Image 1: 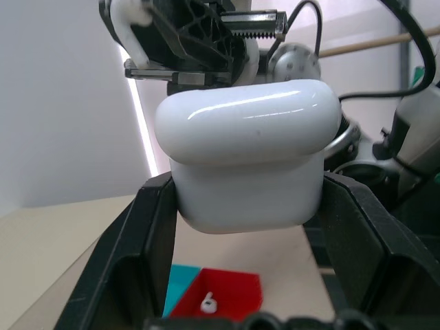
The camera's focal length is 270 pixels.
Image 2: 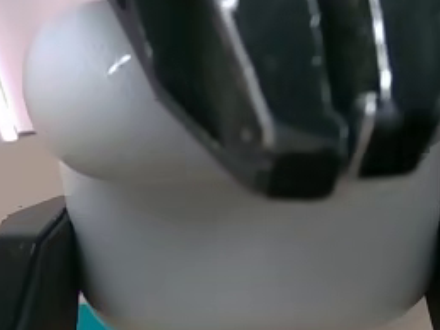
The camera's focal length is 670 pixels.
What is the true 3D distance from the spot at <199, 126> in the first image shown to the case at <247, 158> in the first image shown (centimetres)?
Approximately 1.6 cm

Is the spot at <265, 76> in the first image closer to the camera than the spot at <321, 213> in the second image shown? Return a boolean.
False

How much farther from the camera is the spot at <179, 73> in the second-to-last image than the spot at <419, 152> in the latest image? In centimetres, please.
6.9 cm

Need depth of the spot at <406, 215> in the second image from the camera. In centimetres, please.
Approximately 8.6 cm

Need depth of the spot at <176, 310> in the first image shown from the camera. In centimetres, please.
Approximately 27.4 cm

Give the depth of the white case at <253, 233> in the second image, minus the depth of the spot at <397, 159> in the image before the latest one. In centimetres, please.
-19.7 cm

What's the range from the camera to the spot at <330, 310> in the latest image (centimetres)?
Approximately 8.9 cm

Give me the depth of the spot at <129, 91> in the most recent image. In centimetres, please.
Approximately 6.9 cm

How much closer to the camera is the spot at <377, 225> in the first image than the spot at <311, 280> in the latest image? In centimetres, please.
2.4 cm

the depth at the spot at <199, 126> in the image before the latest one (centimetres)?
Approximately 6.9 cm

